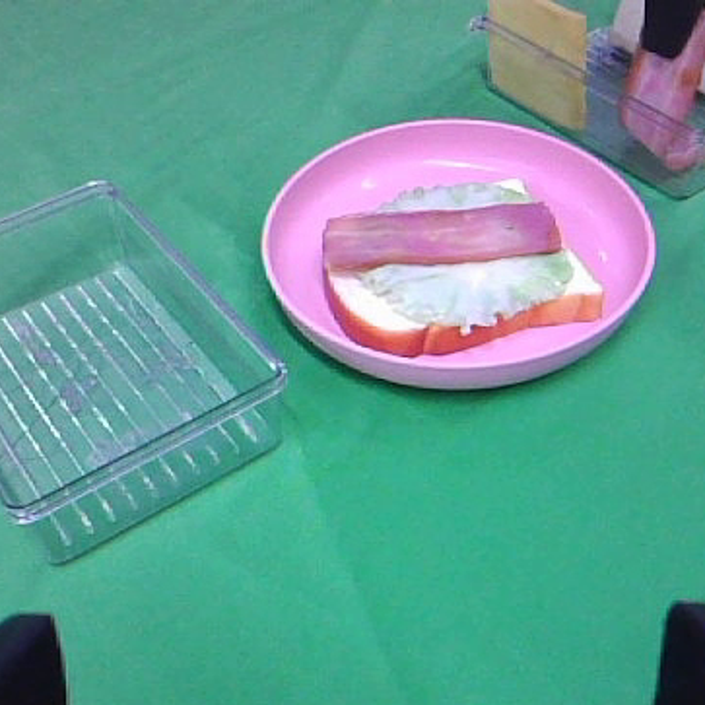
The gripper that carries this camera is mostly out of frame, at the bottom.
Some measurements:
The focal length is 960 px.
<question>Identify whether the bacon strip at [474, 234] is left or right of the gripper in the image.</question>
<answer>right</answer>
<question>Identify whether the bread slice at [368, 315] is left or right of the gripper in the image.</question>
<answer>right</answer>
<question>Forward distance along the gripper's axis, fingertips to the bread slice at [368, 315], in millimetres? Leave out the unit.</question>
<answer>374</answer>
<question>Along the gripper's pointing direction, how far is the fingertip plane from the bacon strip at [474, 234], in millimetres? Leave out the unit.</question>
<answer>414</answer>
